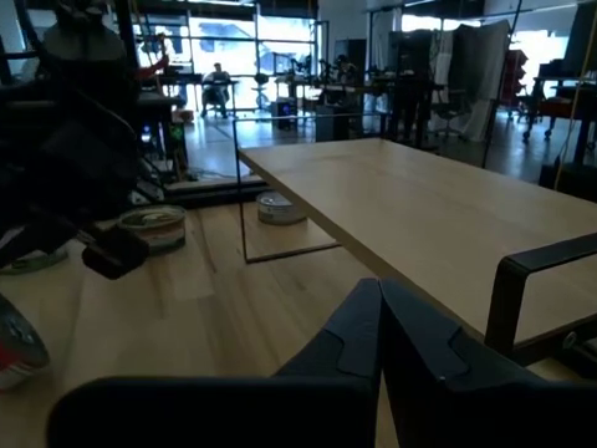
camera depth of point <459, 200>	0.29 meters
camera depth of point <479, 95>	2.73 meters
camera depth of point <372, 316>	0.08 meters
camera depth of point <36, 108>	0.35 meters
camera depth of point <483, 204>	0.28 meters
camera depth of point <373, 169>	0.38 meters
